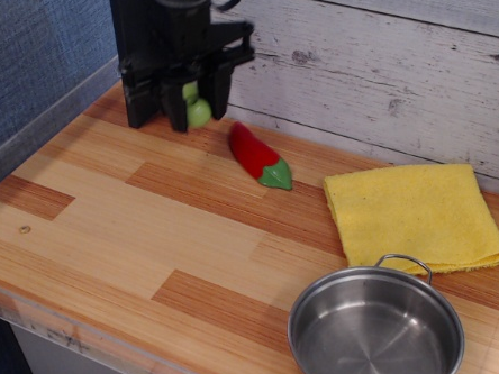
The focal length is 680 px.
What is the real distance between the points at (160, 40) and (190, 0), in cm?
5.5
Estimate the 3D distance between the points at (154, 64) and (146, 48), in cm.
1.9
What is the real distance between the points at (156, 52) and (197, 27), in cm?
3.6
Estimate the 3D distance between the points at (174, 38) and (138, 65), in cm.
3.1
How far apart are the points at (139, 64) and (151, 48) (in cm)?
1.8
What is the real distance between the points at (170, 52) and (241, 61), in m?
0.059
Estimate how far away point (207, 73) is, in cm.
50.3
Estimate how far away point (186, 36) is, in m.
0.461
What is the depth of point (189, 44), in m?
0.467
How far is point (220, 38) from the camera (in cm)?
48.7
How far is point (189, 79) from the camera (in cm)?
49.8
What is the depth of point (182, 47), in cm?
46.6
